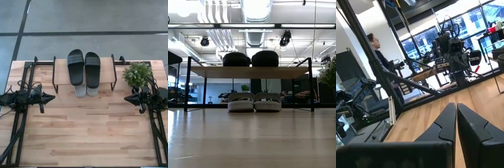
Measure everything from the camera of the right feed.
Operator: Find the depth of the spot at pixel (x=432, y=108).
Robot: 70.2 centimeters
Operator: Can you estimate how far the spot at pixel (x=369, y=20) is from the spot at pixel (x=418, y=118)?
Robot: 309.6 centimeters
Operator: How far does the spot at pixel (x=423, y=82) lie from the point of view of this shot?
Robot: 188.4 centimeters
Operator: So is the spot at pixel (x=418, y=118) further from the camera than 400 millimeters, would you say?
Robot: yes
